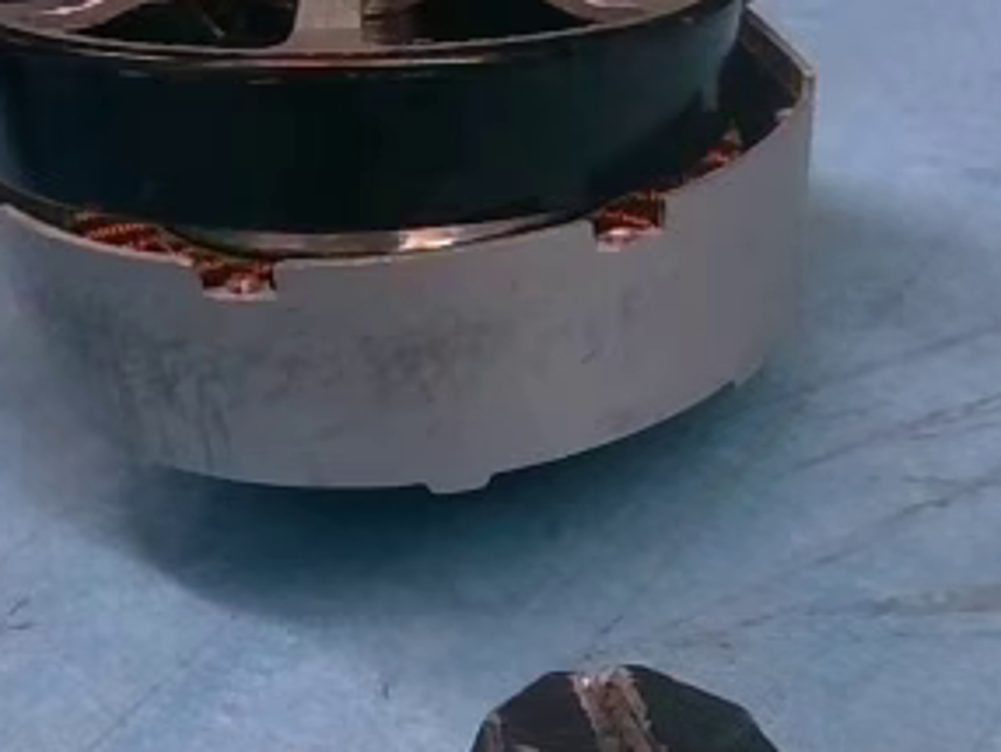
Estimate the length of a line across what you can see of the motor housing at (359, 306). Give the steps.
Actual size: about 7.7 cm
Edges: (82, 365), (801, 214)
Apparent size = sqrt((801 - 82)^2 + (365 - 214)^2) = 735 px
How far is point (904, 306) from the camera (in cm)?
17.2
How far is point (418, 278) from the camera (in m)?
0.128
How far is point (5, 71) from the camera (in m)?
0.133
